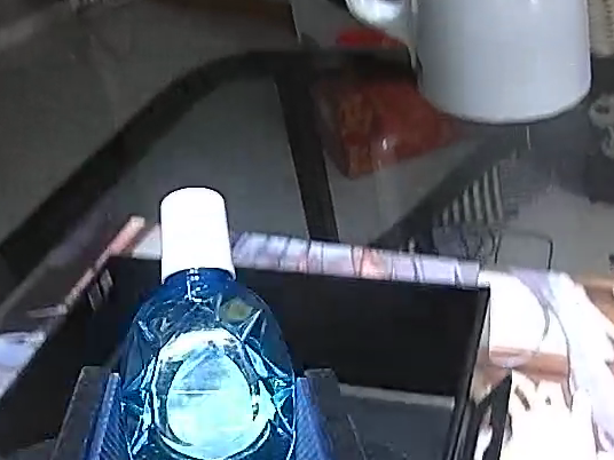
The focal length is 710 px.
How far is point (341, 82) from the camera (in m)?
0.604
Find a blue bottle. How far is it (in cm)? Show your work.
Location: (207, 367)
Endpoints: (127, 338), (282, 338)
Apparent size = 282 - 127 = 155 px
Physical size: about 2.8 cm
Distance from the camera = focal length * physical size / apparent size = 710 * 2.8 / 155 = 12.8 cm
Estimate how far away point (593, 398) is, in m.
0.275
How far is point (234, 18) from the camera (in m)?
2.097
